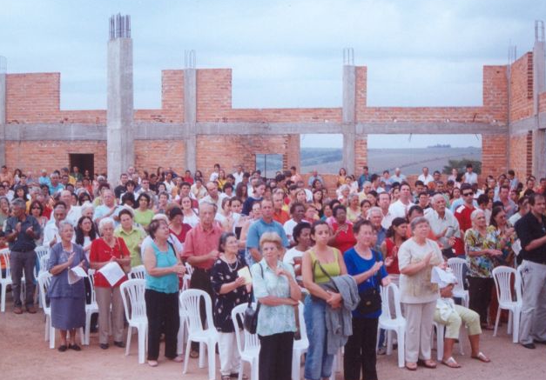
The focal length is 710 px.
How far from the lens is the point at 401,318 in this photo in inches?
295

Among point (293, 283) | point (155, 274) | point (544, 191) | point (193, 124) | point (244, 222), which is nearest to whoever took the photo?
point (293, 283)

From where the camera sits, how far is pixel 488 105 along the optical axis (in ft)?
70.3

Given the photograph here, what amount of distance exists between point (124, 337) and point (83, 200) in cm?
363

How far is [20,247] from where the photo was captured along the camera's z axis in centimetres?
944

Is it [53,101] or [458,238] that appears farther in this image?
[53,101]

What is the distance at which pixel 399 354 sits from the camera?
24.2 feet

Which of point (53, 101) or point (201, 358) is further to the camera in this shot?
point (53, 101)

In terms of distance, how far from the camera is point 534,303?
26.2 ft

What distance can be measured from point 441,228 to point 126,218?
159 inches

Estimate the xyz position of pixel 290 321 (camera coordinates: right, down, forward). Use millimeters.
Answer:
(147, 1115, 6050)

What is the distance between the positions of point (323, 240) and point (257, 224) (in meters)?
1.58

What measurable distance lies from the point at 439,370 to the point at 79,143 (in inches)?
653

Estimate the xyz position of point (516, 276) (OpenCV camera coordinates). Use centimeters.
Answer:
(282, 101, 837)

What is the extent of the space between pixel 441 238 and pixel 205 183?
11.3 metres

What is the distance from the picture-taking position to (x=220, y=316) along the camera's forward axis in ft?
22.2

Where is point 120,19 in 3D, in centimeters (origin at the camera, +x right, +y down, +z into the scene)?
(-359, -402, 1677)

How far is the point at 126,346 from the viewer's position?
7718 millimetres

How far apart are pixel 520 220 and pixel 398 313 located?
70.0 inches

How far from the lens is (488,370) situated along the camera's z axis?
722cm

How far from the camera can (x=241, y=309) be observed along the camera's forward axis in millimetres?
6587

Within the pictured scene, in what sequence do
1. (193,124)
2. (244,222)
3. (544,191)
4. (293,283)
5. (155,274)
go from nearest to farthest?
(293,283)
(155,274)
(244,222)
(544,191)
(193,124)

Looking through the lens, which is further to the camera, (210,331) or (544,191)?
(544,191)
